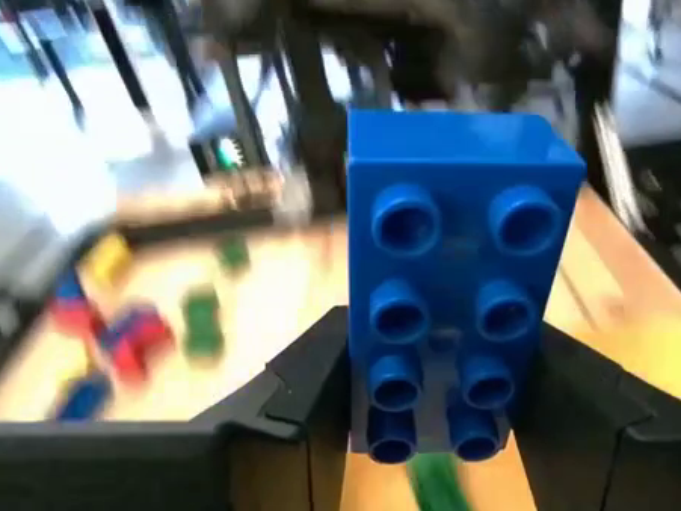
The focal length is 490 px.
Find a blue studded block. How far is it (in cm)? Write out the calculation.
Position in the image: (450, 257)
Edge pixels: (349, 287), (550, 287)
Size in the image = 550 - 349 = 201 px
Actual size ~ 3.1 cm
Depth = focal length * actual size / size in the image = 490 * 3.1 / 201 = 7.6 cm
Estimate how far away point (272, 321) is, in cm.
54.4
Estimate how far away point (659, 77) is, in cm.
270.4
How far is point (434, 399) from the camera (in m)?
0.090
